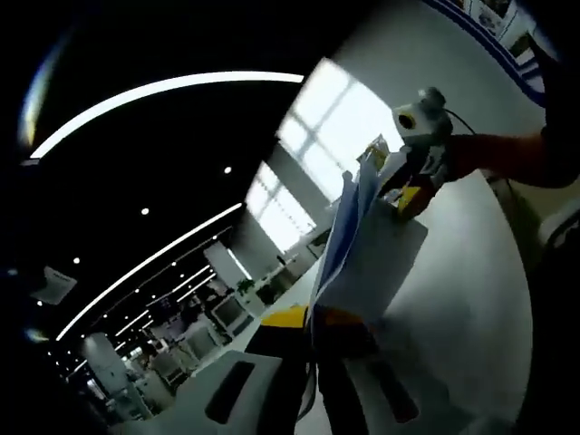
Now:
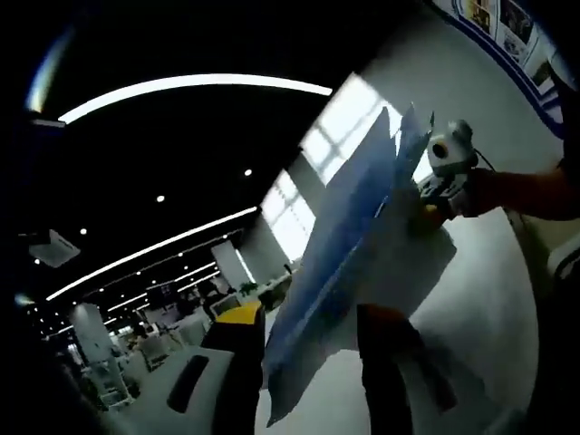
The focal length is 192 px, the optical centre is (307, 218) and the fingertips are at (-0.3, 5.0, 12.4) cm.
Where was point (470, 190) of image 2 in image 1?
[449, 161]
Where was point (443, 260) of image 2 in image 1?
[415, 243]
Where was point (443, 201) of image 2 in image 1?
[425, 179]
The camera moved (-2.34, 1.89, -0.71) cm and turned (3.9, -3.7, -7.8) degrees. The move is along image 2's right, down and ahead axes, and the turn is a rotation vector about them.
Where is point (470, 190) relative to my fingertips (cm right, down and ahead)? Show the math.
Match in image 1: (449, 161)
Lens distortion: too large to triangulate
Depth ≈ 19.0 cm
Right of the camera ≈ 22.4 cm
Down from the camera ≈ -3.8 cm
Offset = (right, down, depth) − fingertips = (22.4, -3.8, 19.0) − (-0.3, 5.0, 12.4) = (22.7, -8.8, 6.6) cm
Is that point where the fingertips would close? no
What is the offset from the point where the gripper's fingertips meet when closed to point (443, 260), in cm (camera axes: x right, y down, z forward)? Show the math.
Match in image 1: (415, 243)
Lens distortion: too large to triangulate
Depth ≈ 22.1 cm
Right of the camera ≈ 19.6 cm
Down from the camera ≈ 6.2 cm
Offset = (right, down, depth) − fingertips = (19.6, 6.2, 22.1) − (-0.3, 5.0, 12.4) = (19.9, 1.2, 9.7) cm
Is that point where the fingertips would close? no
